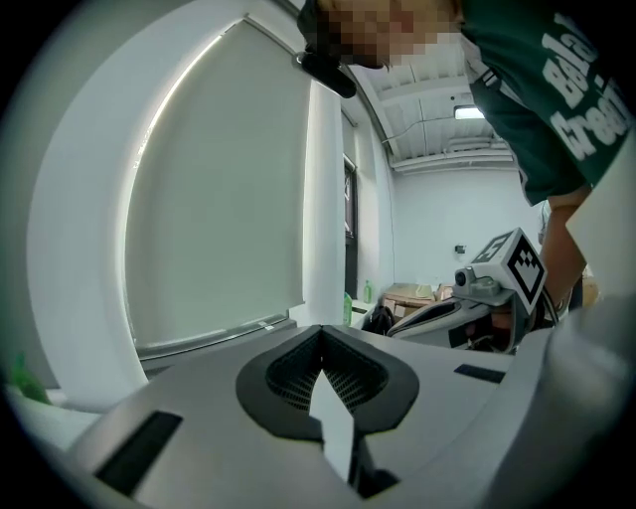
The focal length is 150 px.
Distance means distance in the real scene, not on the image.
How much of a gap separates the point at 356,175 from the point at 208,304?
1.69 metres

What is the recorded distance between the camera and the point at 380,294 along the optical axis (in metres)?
1.42

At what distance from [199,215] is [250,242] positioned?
0.747 feet

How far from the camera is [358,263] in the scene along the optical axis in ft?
4.90

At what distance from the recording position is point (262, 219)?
2.090 ft

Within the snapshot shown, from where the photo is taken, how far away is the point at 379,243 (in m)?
1.39

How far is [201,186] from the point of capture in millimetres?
418

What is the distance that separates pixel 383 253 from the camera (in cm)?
149.9

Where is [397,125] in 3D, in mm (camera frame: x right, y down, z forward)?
(1144, -1922, 1705)

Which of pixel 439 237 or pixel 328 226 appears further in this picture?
pixel 439 237

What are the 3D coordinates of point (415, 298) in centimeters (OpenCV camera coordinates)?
(75.8, 36.2, 105.6)

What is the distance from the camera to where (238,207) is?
0.54 metres

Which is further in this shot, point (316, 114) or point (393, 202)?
point (393, 202)

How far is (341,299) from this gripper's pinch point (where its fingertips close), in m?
0.75

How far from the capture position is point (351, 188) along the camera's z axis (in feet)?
4.96

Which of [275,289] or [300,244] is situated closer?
[275,289]

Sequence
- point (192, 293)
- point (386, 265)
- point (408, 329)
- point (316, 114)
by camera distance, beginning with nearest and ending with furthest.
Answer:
point (408, 329) < point (192, 293) < point (316, 114) < point (386, 265)

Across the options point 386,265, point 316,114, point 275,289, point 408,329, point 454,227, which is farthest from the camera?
point 454,227

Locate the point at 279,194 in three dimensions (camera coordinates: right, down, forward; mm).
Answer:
(-204, -295, 705)

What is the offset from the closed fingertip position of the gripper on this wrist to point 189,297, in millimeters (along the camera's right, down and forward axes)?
(-455, 98, 294)

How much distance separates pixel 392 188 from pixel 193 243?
8.352 ft

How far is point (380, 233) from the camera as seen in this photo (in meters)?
1.41

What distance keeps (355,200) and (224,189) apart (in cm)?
129.6

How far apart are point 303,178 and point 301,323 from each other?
89.2 cm

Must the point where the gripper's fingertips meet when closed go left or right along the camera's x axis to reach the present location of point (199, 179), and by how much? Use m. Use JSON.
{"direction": "left", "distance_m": 0.431}

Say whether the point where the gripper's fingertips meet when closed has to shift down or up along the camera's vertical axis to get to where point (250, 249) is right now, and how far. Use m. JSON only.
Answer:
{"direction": "up", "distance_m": 0.072}

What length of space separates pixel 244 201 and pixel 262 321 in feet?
2.28
